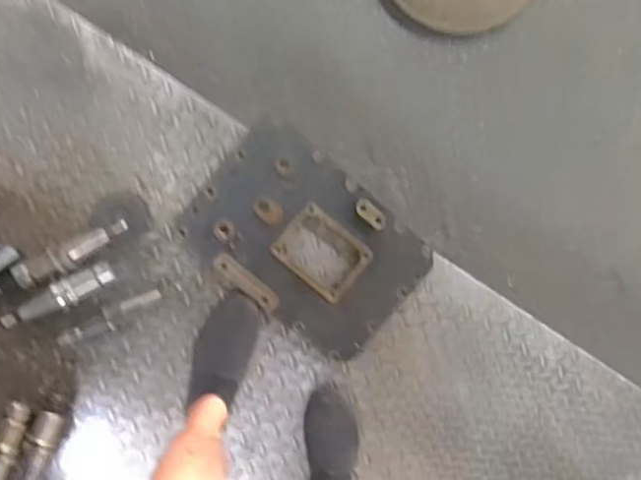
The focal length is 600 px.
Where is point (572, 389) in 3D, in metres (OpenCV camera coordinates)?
(0.451, 0.267, 1.081)

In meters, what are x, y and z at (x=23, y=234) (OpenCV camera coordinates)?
(-0.499, -0.009, 0.987)

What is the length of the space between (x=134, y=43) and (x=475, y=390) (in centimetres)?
98.4

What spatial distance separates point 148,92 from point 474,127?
73.6 centimetres

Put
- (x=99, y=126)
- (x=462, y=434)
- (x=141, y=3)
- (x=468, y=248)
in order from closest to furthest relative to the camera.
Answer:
(x=99, y=126) < (x=462, y=434) < (x=141, y=3) < (x=468, y=248)

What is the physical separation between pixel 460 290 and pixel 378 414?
0.263 metres

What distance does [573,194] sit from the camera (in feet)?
4.593

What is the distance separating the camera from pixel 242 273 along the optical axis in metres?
0.998

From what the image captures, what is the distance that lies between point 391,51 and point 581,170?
52.1 centimetres

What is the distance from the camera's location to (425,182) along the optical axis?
4.429 feet

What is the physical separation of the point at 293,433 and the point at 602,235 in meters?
0.873

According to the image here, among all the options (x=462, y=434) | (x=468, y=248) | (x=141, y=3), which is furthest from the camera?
(x=468, y=248)

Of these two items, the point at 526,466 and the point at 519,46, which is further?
the point at 519,46

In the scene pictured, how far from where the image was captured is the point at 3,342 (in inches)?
38.38

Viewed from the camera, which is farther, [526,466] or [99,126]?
[526,466]

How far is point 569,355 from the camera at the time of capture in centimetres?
107.2

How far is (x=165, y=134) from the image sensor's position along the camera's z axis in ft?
3.155

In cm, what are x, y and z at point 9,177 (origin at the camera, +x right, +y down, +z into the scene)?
(-50.3, -10.1, 95.1)

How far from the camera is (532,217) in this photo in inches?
55.09

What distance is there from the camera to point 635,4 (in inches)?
53.95

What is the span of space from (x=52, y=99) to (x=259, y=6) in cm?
50.8

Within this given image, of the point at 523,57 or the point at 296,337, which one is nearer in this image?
the point at 296,337

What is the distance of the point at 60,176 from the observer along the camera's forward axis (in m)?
0.965
